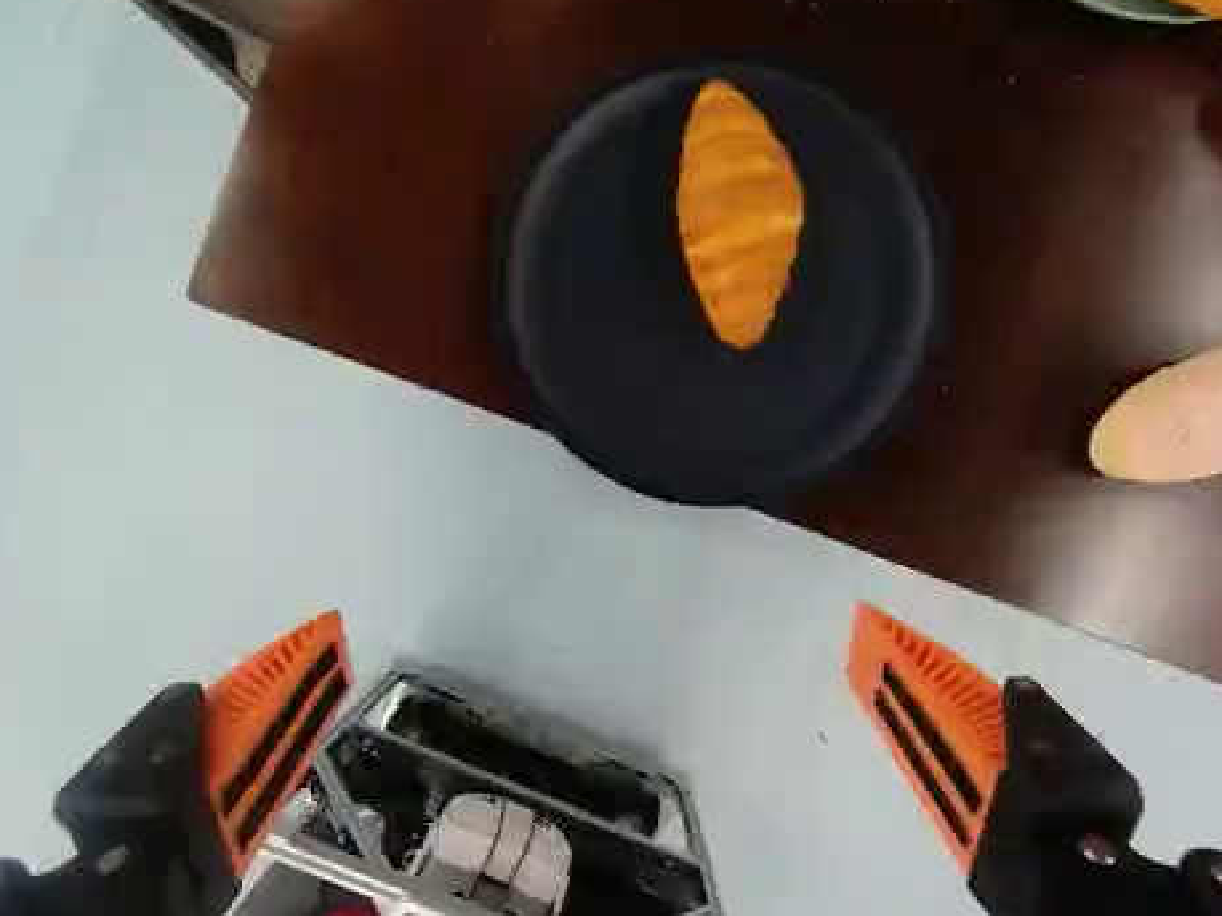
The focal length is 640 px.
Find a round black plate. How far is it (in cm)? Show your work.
Pixel: (597, 299)
Opposite edges: (612, 92), (827, 469)
Apparent size = sqrt((827 - 612)^2 + (469 - 92)^2) = 434 px
Real size: about 24.4 cm
Depth = focal length * real size / apparent size = 640 * 24.4 / 434 = 36.0 cm
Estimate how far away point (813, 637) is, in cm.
111.0
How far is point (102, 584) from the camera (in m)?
1.109
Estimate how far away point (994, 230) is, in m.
0.370
